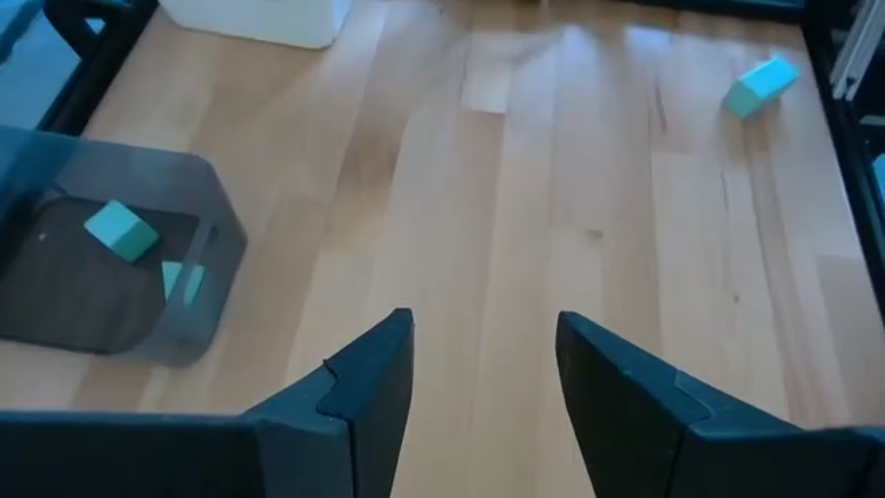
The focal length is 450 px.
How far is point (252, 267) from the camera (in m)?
0.366
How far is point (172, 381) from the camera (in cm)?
32.5
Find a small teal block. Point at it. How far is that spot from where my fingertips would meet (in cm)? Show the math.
Where the fingertips would meet: pixel (488, 333), depth ≈ 11.0 cm
Small teal block: pixel (115, 226), depth ≈ 33.9 cm
Ahead = object depth - fingertip depth = 33.9 - 11.0 = 22.9 cm
Right of the fingertips ≈ -26.3 cm
Down from the fingertips ≈ -4.1 cm
Straight-line distance = √(ahead² + right² + down²) = √(22.9² + (-26.3)² + (-4.1)²) = 35.1 cm
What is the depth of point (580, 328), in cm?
9.2
